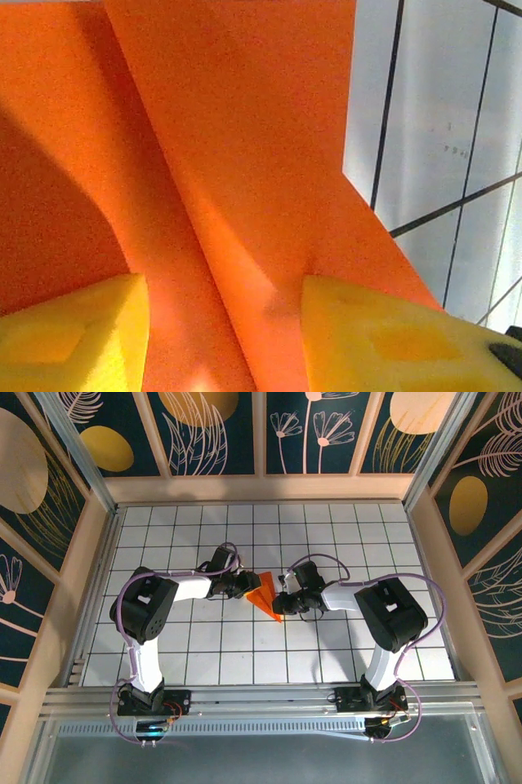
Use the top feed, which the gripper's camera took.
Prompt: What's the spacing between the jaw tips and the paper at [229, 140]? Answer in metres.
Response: 0.034 m

